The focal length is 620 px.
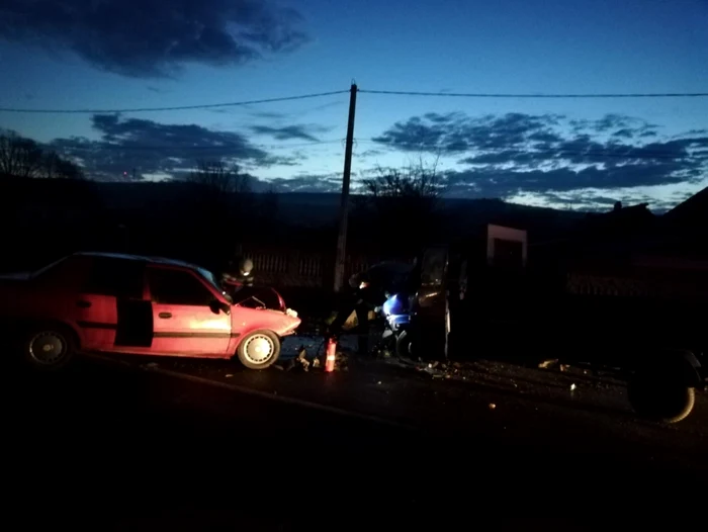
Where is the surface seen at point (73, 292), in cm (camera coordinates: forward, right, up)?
(872, -395, -38)

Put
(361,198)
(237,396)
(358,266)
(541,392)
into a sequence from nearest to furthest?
(237,396) → (541,392) → (358,266) → (361,198)

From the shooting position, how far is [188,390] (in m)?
8.05

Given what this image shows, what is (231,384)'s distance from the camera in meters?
8.65

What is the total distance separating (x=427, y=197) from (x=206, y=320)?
22515 mm

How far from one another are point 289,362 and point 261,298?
2.31 metres

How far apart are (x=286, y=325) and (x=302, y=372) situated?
805 mm

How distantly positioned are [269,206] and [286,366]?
3342 cm

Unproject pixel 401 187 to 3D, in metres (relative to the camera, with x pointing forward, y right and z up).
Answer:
(31.03, 2.35, 3.92)

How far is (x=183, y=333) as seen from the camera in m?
9.17

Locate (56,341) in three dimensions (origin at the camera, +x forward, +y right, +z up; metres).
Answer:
(8.65, -4.15, -1.05)

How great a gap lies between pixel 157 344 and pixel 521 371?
6210 mm

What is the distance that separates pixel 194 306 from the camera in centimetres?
927

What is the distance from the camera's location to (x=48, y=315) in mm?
8586

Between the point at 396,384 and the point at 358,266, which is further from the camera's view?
the point at 358,266

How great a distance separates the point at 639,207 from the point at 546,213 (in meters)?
19.9

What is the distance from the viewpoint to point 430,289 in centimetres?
1151

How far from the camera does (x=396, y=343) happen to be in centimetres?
1213

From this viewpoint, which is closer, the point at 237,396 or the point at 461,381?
the point at 237,396

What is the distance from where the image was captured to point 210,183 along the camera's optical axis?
124 feet

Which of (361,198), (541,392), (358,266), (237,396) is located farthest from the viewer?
(361,198)

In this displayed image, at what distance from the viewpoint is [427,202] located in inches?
1200

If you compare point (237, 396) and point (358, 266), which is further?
point (358, 266)
